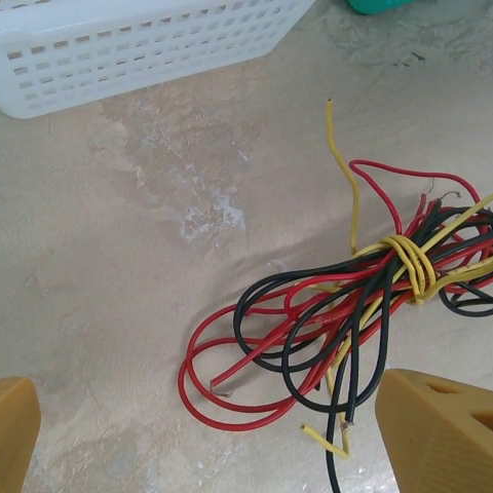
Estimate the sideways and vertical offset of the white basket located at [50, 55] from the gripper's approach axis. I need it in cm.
left 7.3 centimeters and up 6.9 centimeters
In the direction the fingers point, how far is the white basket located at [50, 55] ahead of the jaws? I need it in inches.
5.4 inches
